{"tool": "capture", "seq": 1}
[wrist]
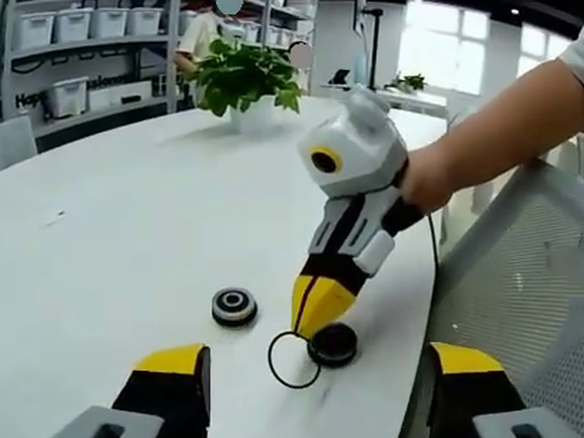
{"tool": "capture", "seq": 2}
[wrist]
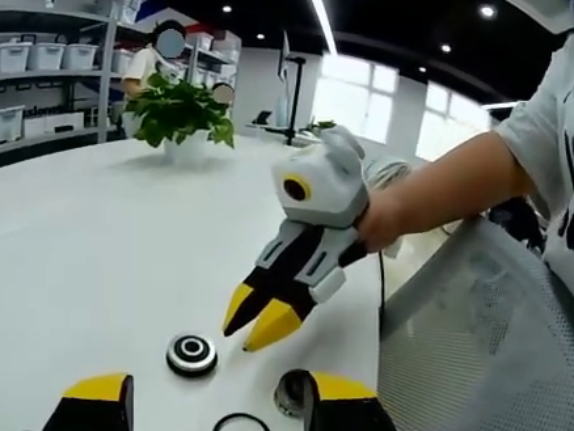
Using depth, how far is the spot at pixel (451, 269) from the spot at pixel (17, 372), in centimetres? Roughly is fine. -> 47
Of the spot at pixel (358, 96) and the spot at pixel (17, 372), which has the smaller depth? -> spot at pixel (17, 372)
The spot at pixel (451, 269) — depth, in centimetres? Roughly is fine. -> 30
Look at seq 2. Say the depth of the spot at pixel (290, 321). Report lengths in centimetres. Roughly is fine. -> 20
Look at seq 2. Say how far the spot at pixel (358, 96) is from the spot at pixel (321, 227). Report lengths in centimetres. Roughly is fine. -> 543
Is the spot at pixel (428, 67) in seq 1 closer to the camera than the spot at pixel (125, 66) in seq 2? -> no
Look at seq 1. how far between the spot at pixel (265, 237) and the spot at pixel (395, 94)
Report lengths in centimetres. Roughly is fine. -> 339
